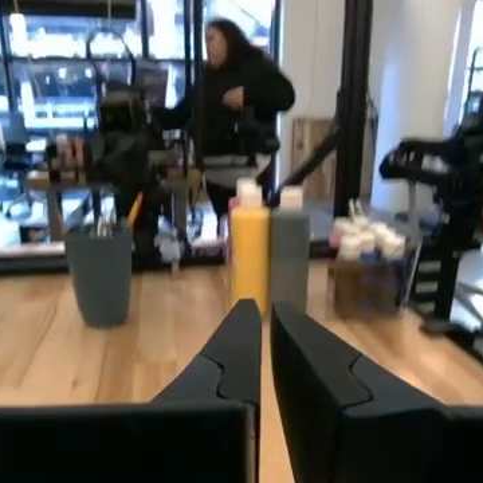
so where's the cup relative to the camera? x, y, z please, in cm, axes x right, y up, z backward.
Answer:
(-15.5, -3.4, -51.9)
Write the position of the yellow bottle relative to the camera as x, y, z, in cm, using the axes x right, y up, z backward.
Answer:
(2.5, -0.9, -54.0)
